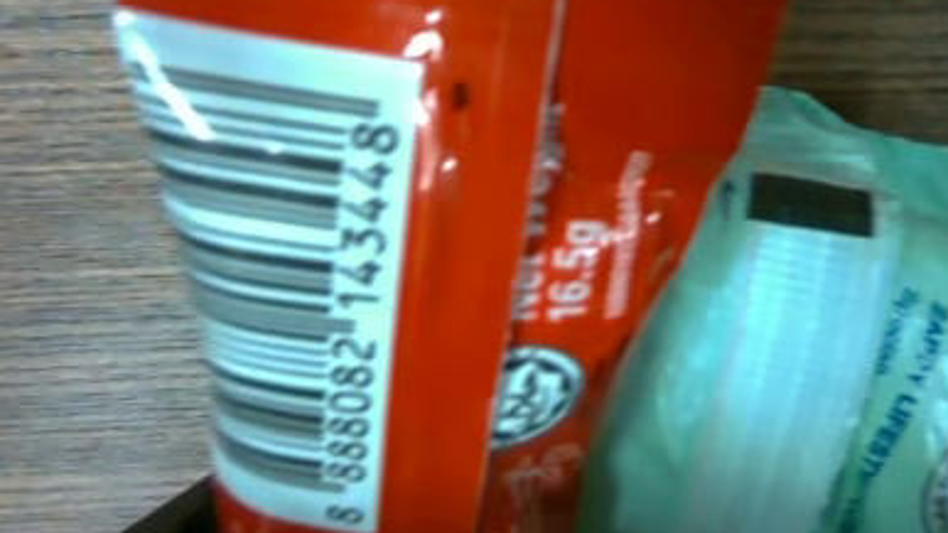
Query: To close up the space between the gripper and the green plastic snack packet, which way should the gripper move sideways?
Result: Right.
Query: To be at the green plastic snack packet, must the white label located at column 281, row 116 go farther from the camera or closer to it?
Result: Farther.
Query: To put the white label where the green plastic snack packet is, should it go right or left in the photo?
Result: Right.
